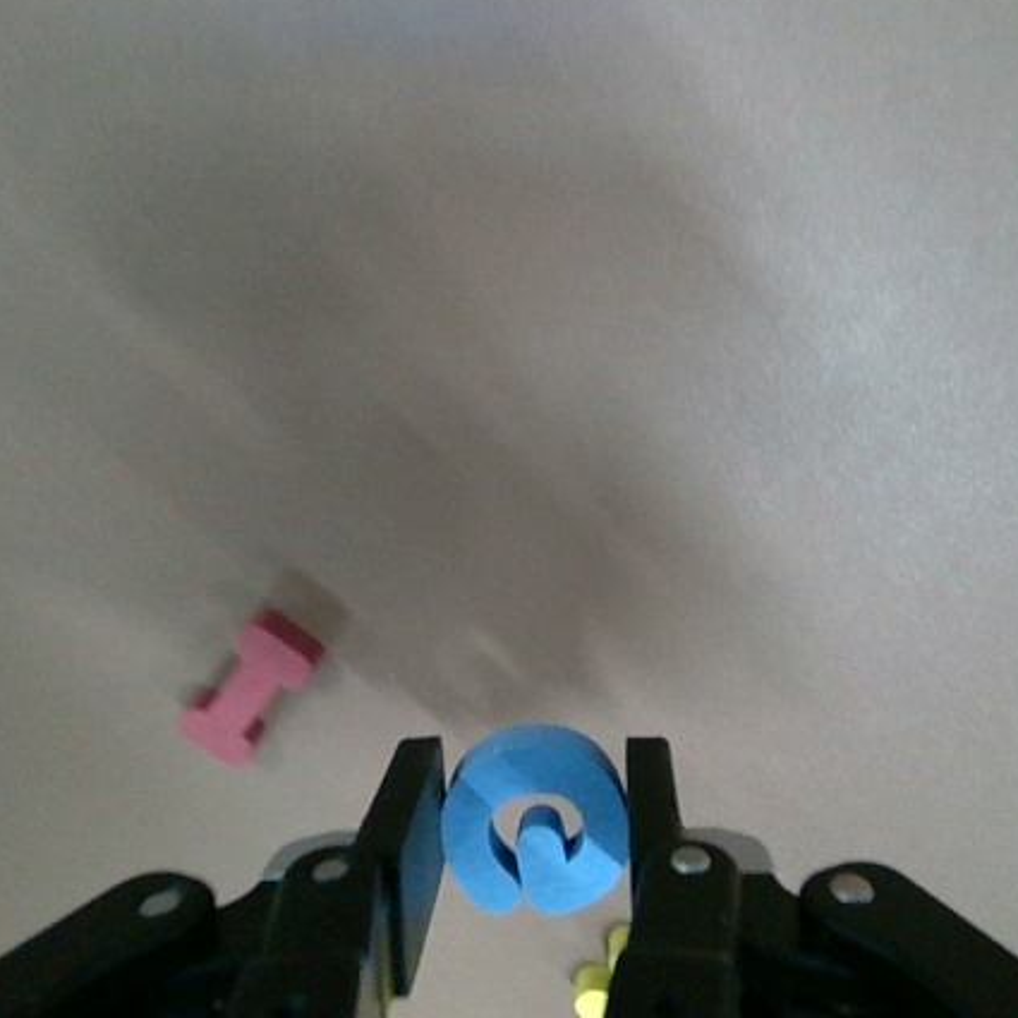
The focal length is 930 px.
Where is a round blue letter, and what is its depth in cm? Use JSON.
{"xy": [532, 822], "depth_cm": 14.8}
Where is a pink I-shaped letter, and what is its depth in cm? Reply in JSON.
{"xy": [250, 688], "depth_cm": 18.3}
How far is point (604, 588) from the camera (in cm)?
18.3
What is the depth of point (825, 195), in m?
0.165
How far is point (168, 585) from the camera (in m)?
0.186
